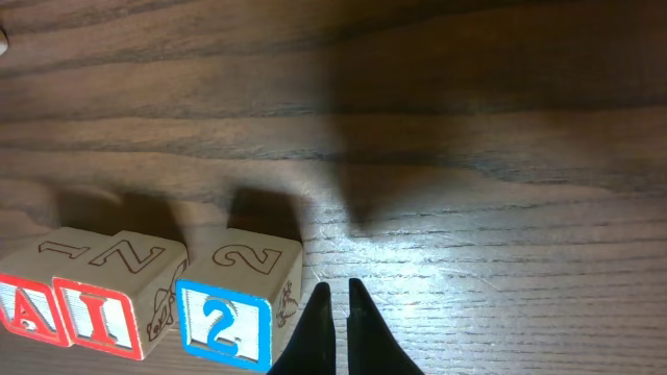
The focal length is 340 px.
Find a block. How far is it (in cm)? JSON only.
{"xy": [240, 286], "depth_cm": 9.4}
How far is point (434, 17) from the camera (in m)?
0.08
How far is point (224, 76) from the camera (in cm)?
10.1
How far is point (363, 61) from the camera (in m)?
0.09
